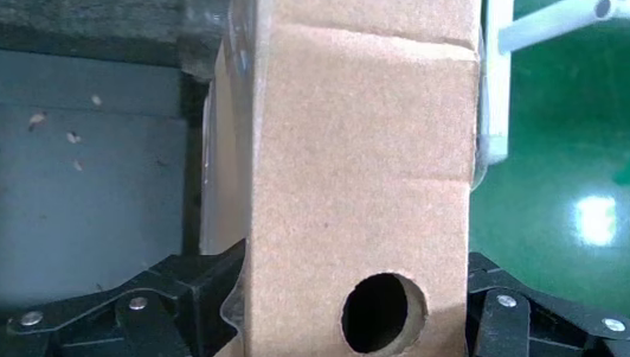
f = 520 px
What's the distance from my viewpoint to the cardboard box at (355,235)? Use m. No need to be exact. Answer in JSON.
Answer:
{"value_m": 0.11}
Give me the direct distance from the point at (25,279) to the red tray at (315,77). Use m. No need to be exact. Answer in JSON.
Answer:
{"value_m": null}
